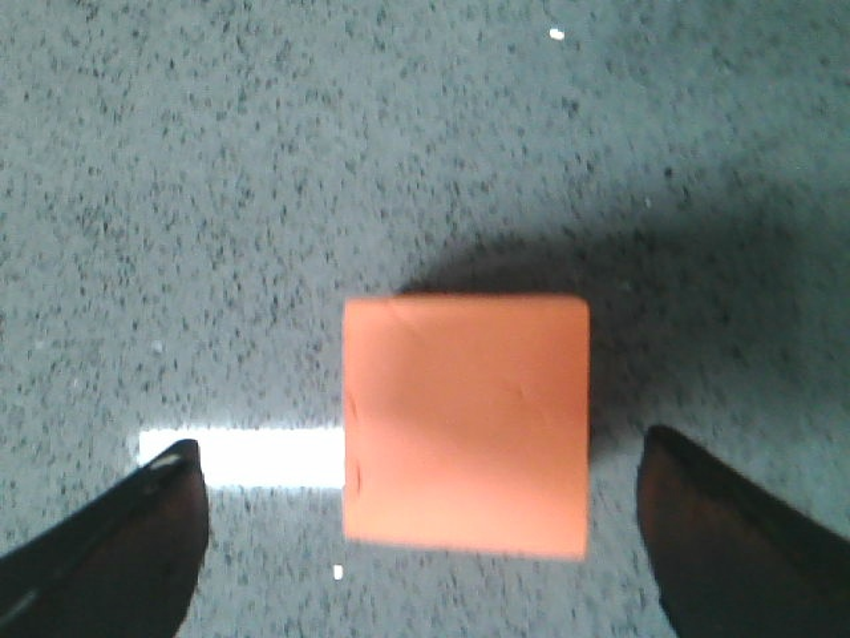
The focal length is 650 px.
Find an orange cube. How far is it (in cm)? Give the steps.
Pixel: (465, 391)
Edge pixels: (466, 295), (466, 549)
Apparent span = 549 − 295 = 254 px
Physical span ≈ 6.3 cm
Distance = focal length × physical span ÷ apparent span = 650 × 6.3 ÷ 254 = 16.1 cm
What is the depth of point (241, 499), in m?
0.237
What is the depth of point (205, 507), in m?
0.109
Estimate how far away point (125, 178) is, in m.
0.241
